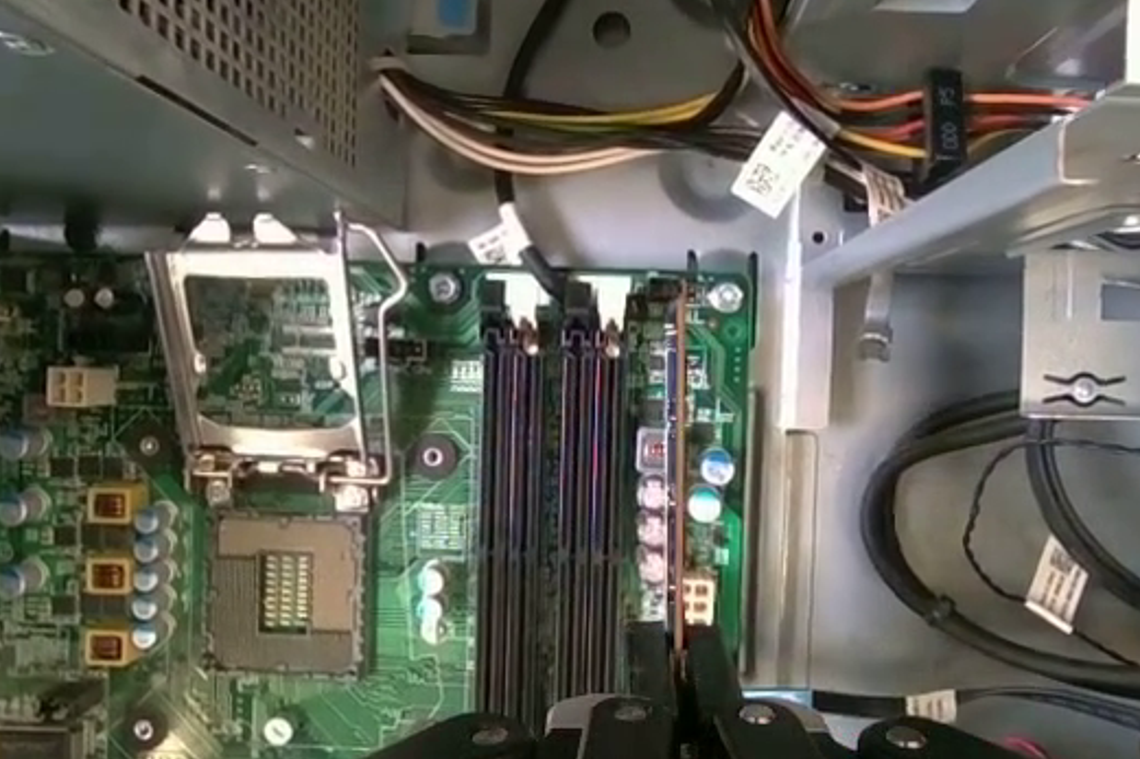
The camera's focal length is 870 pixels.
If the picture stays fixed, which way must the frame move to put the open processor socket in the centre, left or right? Left.
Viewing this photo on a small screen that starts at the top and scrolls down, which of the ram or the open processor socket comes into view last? The open processor socket.
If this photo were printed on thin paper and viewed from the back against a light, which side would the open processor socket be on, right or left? Right.
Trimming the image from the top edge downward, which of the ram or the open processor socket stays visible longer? The open processor socket.
